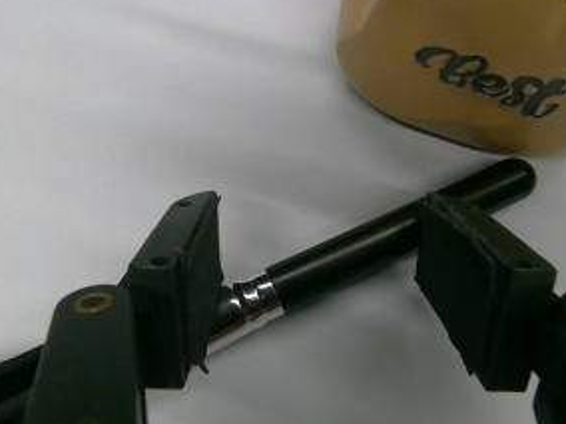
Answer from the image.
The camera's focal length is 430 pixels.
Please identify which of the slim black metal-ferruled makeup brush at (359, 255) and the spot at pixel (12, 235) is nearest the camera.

the slim black metal-ferruled makeup brush at (359, 255)

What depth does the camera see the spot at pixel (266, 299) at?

88 millimetres

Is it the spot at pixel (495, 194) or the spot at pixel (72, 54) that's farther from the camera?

the spot at pixel (72, 54)

